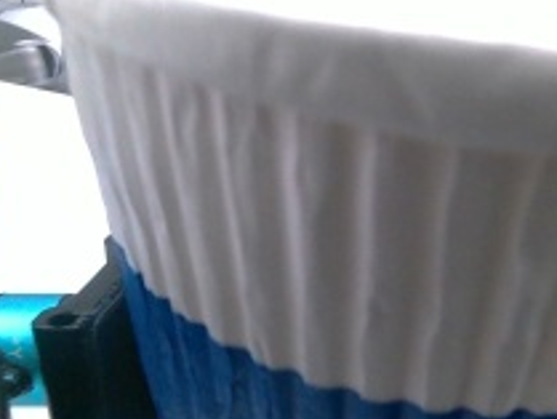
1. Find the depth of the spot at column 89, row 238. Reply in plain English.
366 millimetres, roughly.
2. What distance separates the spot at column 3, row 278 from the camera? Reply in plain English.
About 323 millimetres.
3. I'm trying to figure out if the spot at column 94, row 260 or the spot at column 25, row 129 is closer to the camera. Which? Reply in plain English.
That's the spot at column 94, row 260.
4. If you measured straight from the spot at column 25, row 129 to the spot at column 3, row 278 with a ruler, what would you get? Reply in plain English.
Estimated: 191 millimetres.
